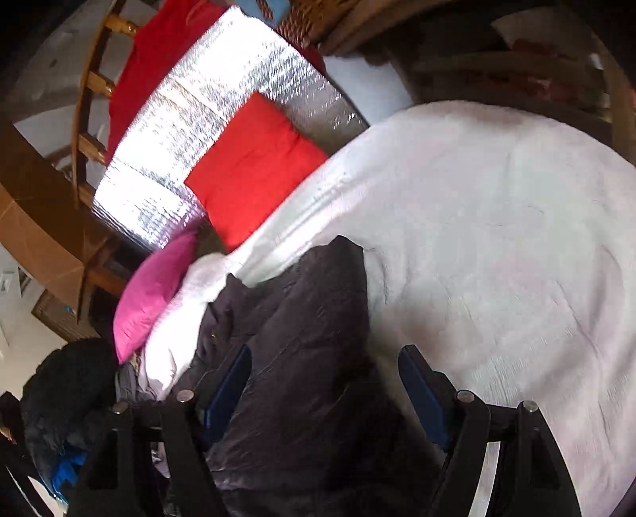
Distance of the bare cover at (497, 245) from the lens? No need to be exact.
Close to 16 cm.
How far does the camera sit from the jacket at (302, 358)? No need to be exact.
About 17 cm.
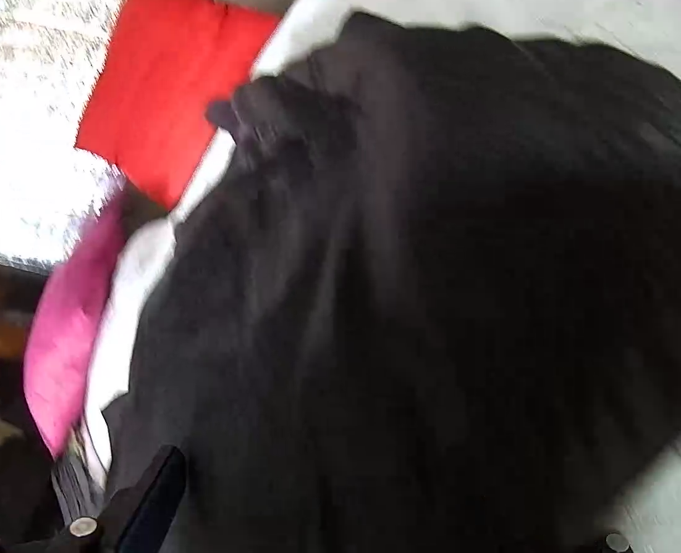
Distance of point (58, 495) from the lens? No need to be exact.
Close to 51 cm.
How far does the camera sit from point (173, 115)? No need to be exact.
About 56 cm.
